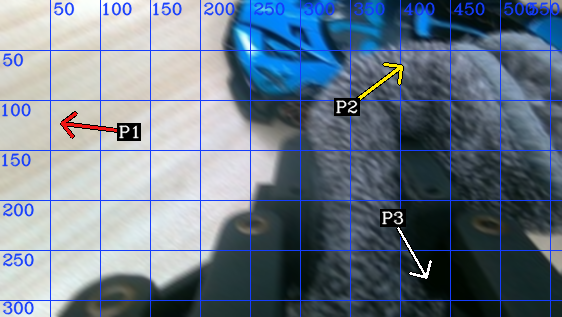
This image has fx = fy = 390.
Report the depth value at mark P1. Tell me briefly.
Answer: 5.0 inches, roughly.
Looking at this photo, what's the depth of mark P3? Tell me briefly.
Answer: It's 2.9 inches away.
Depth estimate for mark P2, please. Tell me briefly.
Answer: Estimated at 3.2 inches.
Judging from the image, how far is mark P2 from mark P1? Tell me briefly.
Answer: Close to 4.2 inches.
